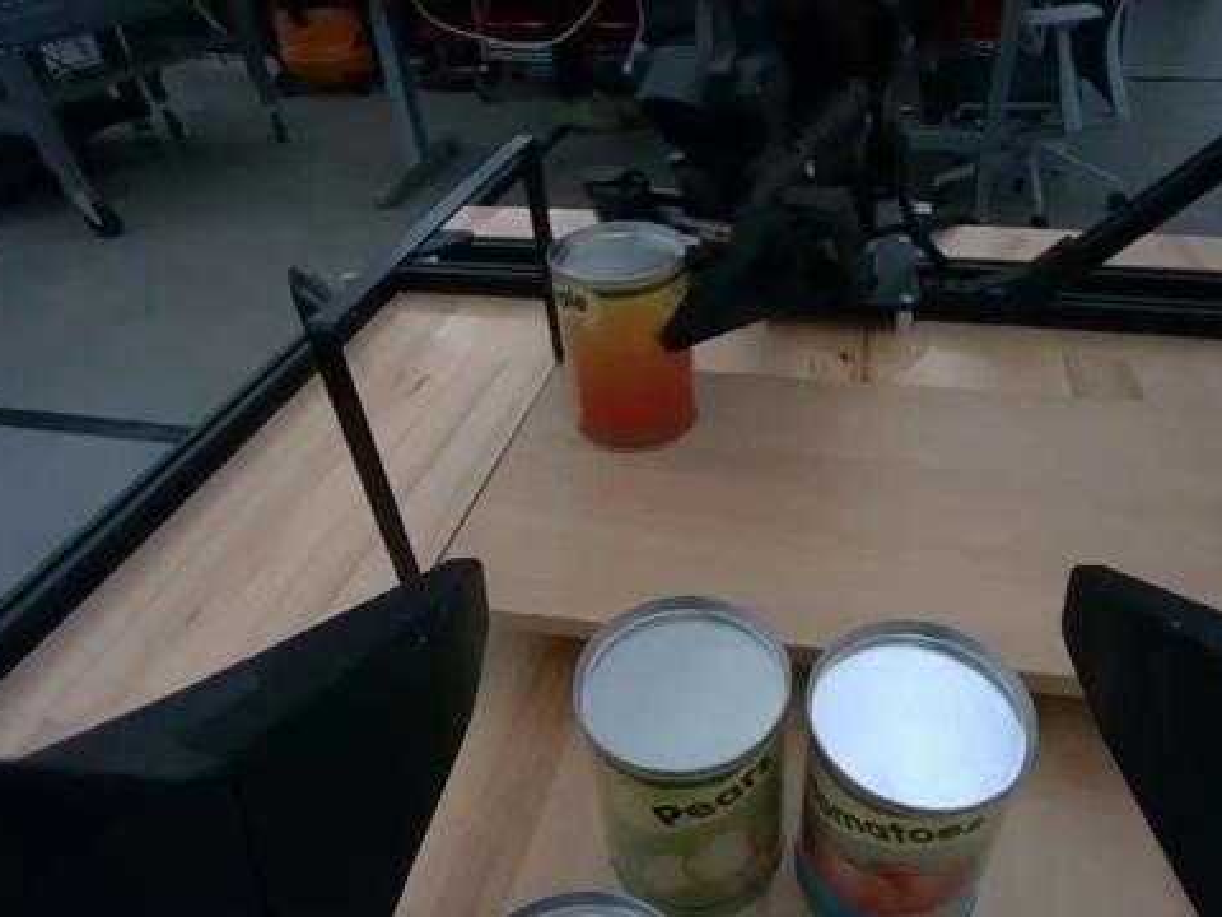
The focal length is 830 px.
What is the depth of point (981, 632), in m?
0.336
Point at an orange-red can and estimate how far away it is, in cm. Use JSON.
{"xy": [617, 258], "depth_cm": 38.9}
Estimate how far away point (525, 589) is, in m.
0.360
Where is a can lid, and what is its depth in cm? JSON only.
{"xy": [683, 666], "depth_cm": 26.5}
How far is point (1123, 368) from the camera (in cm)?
57.6
